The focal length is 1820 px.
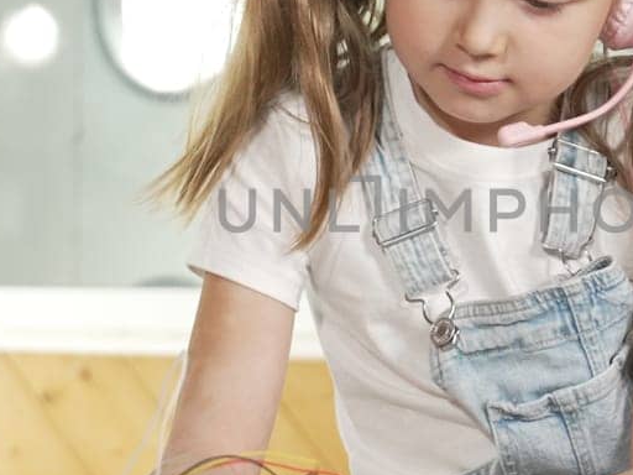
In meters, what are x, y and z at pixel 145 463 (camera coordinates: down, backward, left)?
(0.33, -2.72, 0.25)

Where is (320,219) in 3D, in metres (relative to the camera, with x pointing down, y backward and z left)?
(-0.01, -1.21, 0.00)

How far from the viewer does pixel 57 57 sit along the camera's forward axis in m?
3.01

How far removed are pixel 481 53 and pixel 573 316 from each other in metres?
0.23

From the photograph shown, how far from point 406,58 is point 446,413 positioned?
286mm

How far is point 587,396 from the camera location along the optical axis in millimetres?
1218

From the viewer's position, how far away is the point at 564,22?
110 centimetres

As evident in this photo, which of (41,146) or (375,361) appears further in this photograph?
(41,146)

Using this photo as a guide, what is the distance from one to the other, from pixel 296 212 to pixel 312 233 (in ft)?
0.12

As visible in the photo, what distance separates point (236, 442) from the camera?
118 cm

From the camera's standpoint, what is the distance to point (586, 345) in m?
1.22

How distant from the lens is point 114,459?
2.74 meters

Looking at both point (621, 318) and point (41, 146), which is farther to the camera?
point (41, 146)

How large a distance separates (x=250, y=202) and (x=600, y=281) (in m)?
0.24

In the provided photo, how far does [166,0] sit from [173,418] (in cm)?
181

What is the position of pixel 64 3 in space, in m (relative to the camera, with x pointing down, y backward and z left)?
(-0.38, -3.01, 0.41)

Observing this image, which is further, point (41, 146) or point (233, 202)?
point (41, 146)

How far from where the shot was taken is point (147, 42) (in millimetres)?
2944

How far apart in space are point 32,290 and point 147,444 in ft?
1.40

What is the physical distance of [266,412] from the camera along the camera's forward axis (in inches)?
47.5

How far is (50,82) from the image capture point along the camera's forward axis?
9.91ft
